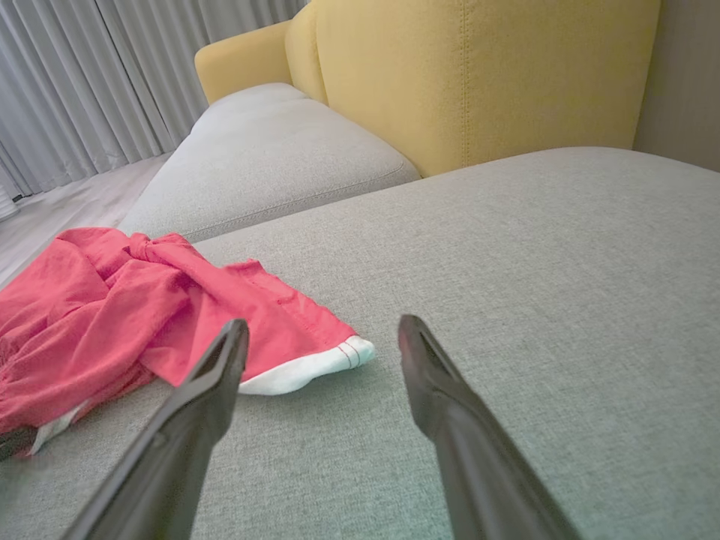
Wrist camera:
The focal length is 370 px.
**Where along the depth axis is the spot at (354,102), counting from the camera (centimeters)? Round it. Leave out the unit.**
104

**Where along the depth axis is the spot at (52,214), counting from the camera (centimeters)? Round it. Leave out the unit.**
232

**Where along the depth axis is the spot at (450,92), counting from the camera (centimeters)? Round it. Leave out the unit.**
55

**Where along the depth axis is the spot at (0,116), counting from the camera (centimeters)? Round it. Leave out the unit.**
283

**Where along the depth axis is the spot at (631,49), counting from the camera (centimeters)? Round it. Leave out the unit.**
54

